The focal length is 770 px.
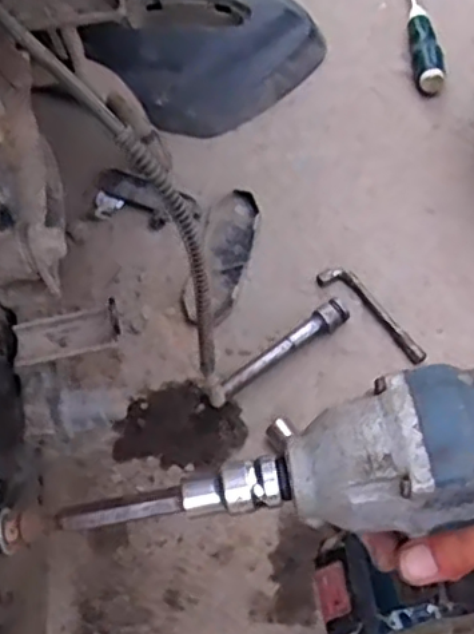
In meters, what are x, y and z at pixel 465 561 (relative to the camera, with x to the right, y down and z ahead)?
(0.098, 0.104, 0.316)

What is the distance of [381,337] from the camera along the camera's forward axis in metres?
0.64

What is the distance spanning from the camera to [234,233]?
0.69m

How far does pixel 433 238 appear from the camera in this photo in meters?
0.67

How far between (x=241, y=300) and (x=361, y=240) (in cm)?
11.9

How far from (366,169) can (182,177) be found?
174mm

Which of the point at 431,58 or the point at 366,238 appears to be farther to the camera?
the point at 431,58

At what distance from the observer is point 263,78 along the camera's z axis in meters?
0.74

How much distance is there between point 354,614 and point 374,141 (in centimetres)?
46.6

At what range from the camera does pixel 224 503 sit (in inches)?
11.77

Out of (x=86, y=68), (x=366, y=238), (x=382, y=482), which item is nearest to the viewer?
(x=382, y=482)

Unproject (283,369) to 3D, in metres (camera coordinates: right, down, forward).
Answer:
(0.040, 0.045, 0.644)

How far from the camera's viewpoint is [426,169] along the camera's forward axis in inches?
28.00

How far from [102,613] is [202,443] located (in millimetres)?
145

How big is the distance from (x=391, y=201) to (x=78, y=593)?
0.42 m

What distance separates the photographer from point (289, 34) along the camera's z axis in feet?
2.49

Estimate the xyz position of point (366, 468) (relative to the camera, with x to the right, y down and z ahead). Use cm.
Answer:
(4.8, 5.6, 27.8)

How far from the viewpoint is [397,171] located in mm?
715

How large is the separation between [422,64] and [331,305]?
284 mm

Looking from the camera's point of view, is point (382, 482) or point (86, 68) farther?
point (86, 68)

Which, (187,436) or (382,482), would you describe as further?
(187,436)

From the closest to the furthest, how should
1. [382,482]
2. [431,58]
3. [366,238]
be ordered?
[382,482] → [366,238] → [431,58]

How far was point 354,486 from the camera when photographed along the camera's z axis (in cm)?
27.9
